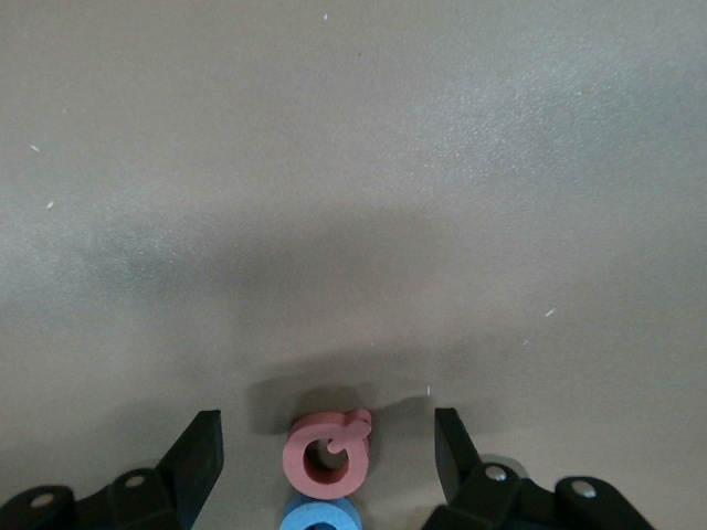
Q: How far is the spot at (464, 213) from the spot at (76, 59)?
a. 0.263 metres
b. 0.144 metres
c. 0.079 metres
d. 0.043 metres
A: b. 0.144 metres
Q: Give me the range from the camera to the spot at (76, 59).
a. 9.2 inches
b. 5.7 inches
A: b. 5.7 inches
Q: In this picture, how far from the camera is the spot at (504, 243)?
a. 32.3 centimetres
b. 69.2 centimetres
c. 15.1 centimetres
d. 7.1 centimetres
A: c. 15.1 centimetres
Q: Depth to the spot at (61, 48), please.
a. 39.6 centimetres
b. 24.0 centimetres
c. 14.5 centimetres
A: c. 14.5 centimetres
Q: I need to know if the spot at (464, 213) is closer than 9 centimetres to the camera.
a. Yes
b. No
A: b. No
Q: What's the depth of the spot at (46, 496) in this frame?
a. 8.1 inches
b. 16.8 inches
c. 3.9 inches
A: c. 3.9 inches
